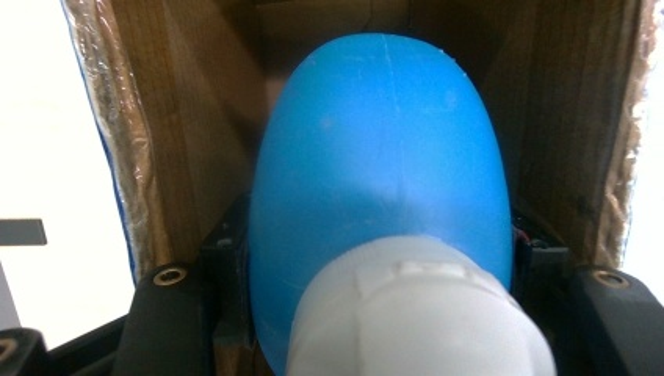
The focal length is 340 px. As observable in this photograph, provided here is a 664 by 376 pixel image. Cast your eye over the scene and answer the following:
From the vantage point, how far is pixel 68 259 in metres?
0.246

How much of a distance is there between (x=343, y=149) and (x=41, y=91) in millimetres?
246

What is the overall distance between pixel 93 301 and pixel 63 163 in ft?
0.348

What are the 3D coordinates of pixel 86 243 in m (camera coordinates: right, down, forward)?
(-0.176, 0.040, 0.243)

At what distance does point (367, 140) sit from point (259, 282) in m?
0.041

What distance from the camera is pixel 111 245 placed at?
242mm

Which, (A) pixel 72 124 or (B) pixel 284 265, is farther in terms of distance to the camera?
(A) pixel 72 124

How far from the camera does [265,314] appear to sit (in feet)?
0.262

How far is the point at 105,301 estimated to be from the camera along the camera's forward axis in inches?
10.03

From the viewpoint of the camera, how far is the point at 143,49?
0.068m

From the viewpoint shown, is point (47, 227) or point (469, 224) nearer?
point (469, 224)

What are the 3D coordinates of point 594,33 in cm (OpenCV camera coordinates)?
(4.6, -2.7, 5.9)

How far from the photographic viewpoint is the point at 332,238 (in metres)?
0.070

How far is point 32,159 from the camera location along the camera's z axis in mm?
228

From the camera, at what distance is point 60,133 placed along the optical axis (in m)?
0.224

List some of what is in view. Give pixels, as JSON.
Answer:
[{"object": "white cap", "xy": [420, 320]}]

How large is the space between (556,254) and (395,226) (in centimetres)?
3.6
